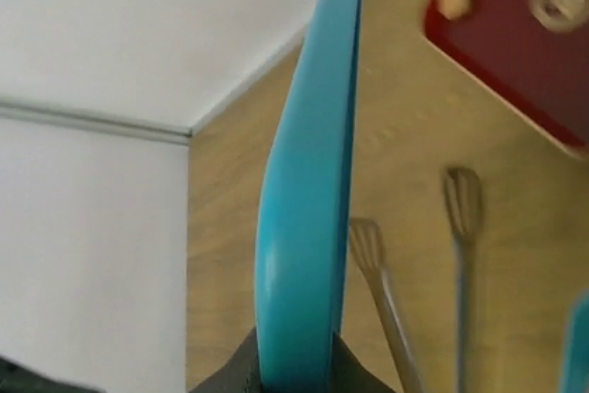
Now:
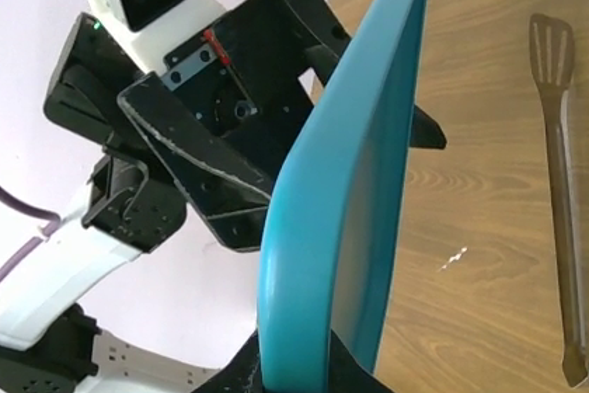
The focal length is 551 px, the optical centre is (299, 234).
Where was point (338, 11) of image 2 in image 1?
[198, 216]
